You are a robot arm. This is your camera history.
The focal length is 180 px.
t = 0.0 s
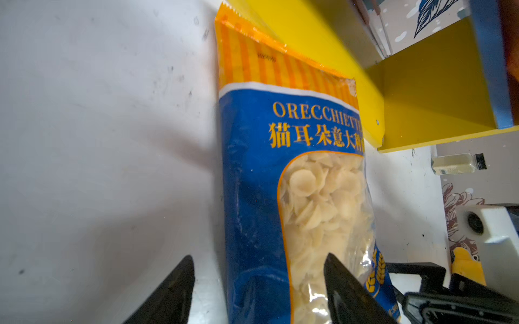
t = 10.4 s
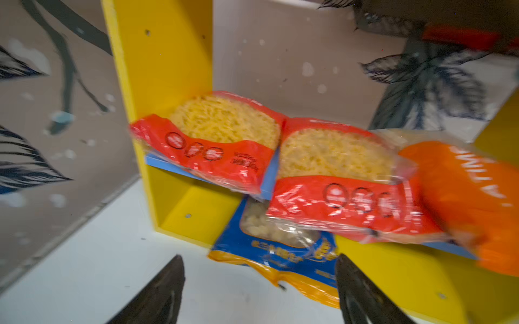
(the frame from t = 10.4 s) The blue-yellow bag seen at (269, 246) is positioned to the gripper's right.
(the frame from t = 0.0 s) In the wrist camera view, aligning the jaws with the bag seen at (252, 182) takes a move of zero inches to the left and one inch up.
